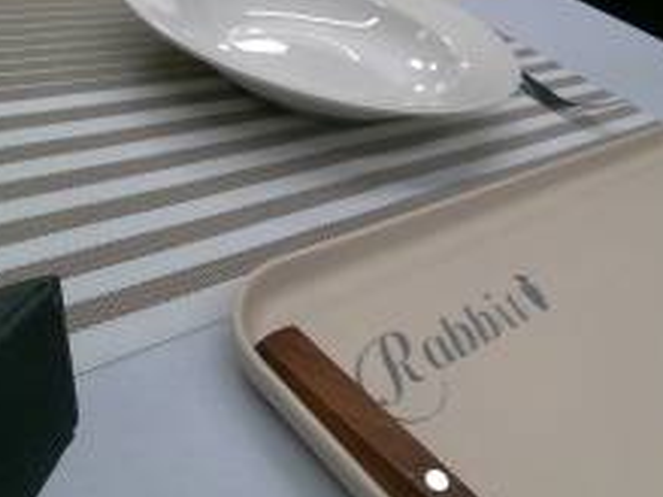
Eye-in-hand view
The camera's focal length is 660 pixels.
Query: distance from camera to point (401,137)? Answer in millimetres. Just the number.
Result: 340
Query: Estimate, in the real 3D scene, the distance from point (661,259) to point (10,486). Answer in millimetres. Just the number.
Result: 292
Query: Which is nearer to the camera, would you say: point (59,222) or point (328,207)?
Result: point (59,222)
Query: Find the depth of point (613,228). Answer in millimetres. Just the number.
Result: 309
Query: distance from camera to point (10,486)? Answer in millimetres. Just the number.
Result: 74
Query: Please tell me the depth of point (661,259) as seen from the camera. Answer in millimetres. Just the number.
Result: 297
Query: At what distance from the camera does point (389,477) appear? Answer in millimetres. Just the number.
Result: 161
